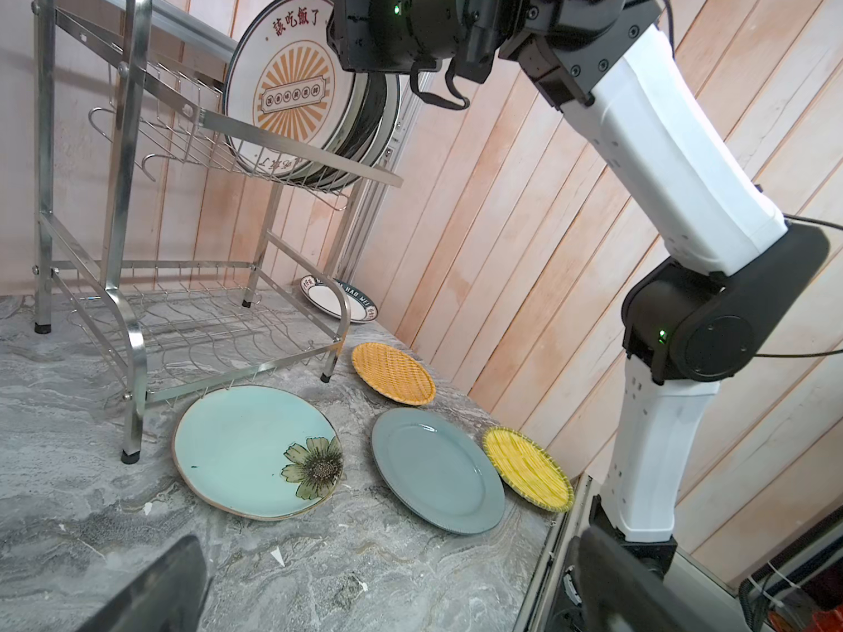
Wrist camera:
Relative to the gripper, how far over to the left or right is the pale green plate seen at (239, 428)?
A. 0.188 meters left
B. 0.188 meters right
A
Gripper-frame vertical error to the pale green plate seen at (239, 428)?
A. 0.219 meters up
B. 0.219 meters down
B
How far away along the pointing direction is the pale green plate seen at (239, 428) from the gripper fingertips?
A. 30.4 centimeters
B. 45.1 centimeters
A
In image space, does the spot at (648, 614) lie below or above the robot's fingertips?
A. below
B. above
A
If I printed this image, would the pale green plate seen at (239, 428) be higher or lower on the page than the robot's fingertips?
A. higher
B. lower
A
